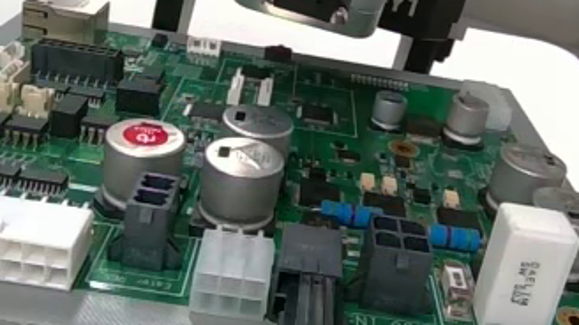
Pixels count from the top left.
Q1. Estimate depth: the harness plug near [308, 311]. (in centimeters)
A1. 12.2 centimeters.

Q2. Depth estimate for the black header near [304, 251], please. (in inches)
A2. 5.3 inches.

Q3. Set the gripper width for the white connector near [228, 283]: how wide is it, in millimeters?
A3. 14 millimeters.

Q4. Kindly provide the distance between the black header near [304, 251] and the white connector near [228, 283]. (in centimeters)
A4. 1.6 centimeters.

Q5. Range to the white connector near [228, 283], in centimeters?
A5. 12.9 centimeters.

